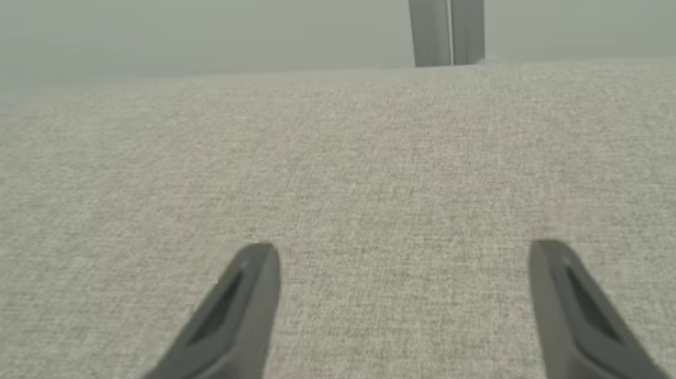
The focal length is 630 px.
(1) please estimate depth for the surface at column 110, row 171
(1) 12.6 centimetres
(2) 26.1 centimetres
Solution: 2
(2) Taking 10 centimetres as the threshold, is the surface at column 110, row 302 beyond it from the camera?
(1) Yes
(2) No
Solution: 1
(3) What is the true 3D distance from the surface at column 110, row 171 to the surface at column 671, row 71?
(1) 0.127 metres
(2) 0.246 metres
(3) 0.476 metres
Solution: 2
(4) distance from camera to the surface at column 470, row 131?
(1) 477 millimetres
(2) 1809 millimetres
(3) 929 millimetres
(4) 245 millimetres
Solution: 4
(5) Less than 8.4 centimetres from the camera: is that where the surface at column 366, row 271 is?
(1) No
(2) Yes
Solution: 1
